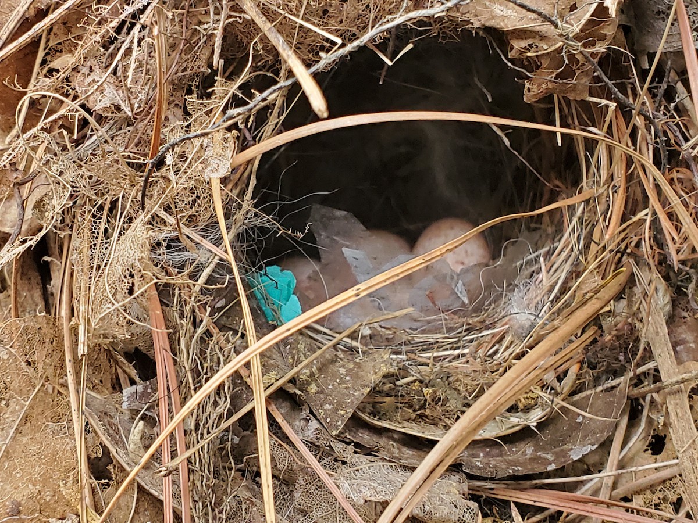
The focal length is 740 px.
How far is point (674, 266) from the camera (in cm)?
10.6
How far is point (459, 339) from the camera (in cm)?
13.2
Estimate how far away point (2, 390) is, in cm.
10.0
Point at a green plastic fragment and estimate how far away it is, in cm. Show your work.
Pixel: (276, 293)
Opposite edges: (264, 268), (288, 321)
Apparent size = sqrt((288 - 264)**2 + (321 - 268)**2) = 58 px
True size ~ 1.0 cm
Distance from the camera = focal length * true size / apparent size = 740 * 1.0 / 58 = 12.8 cm
